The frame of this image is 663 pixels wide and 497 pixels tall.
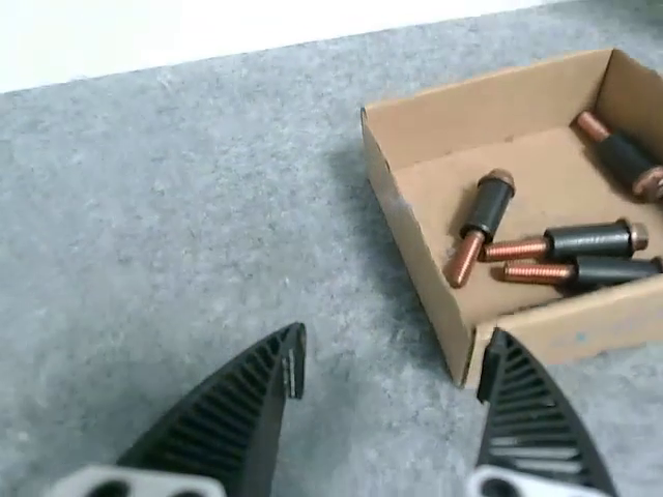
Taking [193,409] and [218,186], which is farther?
[218,186]

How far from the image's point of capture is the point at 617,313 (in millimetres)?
172

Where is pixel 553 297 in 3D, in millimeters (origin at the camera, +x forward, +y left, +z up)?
(220, -99, -23)

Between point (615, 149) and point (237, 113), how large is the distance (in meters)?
0.254

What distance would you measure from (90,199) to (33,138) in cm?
10.8

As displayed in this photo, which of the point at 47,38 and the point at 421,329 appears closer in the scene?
the point at 421,329

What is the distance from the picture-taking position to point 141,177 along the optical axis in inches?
12.50

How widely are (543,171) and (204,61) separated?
0.975 feet

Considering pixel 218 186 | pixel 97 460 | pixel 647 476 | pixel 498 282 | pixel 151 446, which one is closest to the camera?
pixel 151 446

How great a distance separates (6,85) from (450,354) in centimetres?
44.4

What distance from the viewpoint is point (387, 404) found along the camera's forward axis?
7.66 inches

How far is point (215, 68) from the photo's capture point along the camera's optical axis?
0.399 metres

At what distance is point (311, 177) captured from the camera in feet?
0.975

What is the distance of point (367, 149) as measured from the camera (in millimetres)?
263

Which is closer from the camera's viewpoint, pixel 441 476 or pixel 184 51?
pixel 441 476

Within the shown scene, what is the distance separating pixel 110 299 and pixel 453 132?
0.216m

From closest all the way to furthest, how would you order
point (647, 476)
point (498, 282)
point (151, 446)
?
point (151, 446) → point (647, 476) → point (498, 282)

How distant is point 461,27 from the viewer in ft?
1.302

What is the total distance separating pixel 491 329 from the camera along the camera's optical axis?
16.0 centimetres

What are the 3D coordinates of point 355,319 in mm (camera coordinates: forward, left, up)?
(225, -6, -34)

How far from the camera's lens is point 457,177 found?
28.0 centimetres

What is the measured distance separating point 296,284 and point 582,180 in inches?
6.75

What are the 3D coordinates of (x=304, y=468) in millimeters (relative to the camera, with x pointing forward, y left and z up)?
(181, 15, -85)
